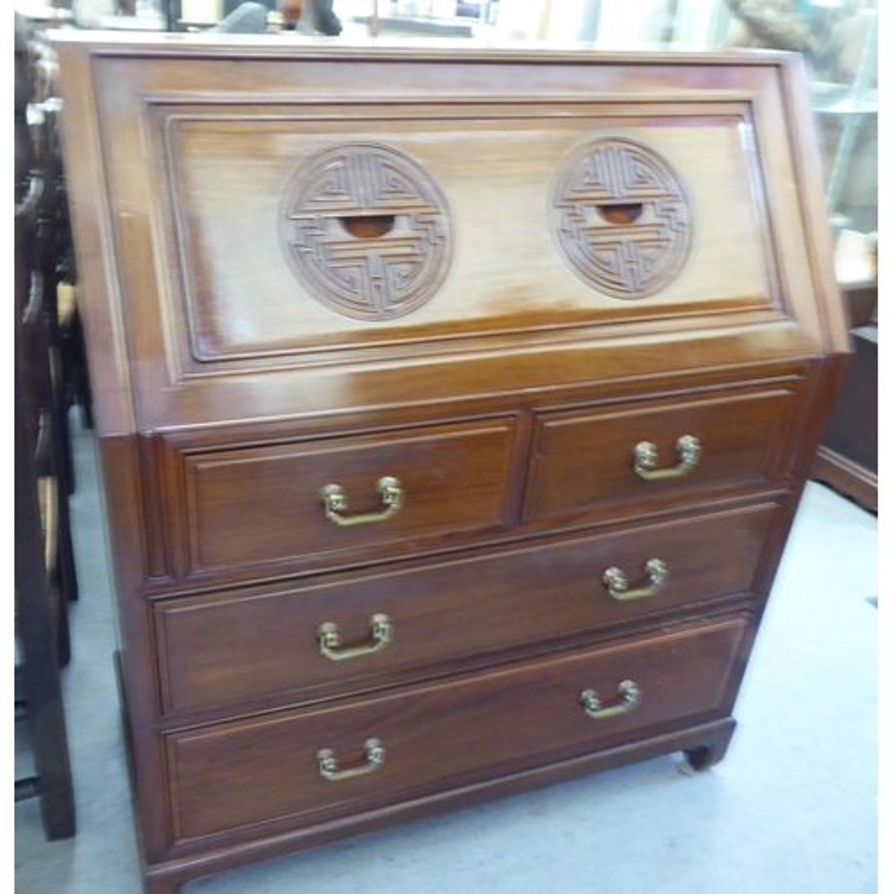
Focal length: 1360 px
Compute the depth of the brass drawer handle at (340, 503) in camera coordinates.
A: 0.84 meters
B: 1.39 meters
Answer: B
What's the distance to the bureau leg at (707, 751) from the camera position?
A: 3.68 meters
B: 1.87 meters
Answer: B
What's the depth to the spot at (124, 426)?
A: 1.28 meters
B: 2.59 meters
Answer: A
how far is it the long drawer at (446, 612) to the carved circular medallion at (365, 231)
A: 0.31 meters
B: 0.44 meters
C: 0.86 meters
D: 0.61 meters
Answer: B
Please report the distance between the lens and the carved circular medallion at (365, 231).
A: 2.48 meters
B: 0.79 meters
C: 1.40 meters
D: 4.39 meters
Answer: C
